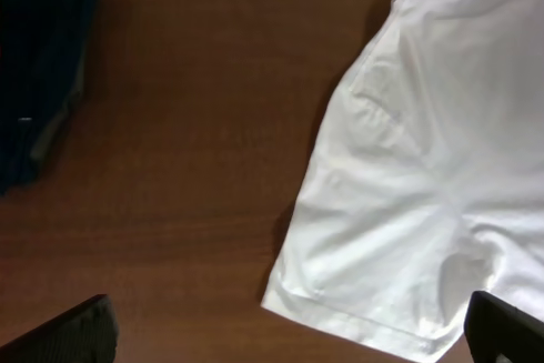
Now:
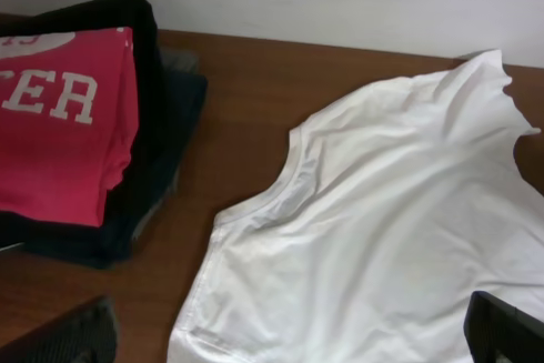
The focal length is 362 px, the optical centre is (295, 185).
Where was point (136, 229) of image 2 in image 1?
[34, 145]
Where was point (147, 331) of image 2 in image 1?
[70, 263]
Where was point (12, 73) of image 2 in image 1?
out of view
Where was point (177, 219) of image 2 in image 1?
[89, 128]
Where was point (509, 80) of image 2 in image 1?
out of view
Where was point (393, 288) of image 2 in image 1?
[366, 176]
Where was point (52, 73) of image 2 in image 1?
out of view
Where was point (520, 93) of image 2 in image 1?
out of view
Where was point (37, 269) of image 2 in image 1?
out of view
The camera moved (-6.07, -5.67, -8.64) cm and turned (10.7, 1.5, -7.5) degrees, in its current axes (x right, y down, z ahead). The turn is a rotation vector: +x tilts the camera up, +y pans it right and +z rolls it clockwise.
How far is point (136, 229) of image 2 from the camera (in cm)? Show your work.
In image 1: (34, 145)
Lens distortion: small
Without the rotation = (34, 145) rotated by (-10.7, -1.5, 7.5) degrees = (26, 178)
Shift in x = 26 - 136 = -110 px
Pixels from centre = 26 - 295 = -269 px
Depth = (focal length * move right - pixels from centre * move ahead) / shift = (362 * (-6.07) - (-269) * (-8.64)) / (-110) = (-2197.34 - 2324.16) / (-110) = -4521.5 / (-110) = 41.1 cm
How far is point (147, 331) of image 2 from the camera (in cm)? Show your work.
In image 1: (70, 263)
Lens distortion: small
Without the rotation = (70, 263) rotated by (-10.7, -1.5, 7.5) degrees = (31, 306)
Shift in x = 31 - 147 = -116 px
Pixels from centre = 31 - 295 = -264 px
Depth = (focal length * move right - pixels from centre * move ahead) / shift = (362 * (-6.07) - (-264) * (-8.64)) / (-116) = (-2197.34 - 2280.96) / (-116) = -4478.3 / (-116) = 38.6 cm
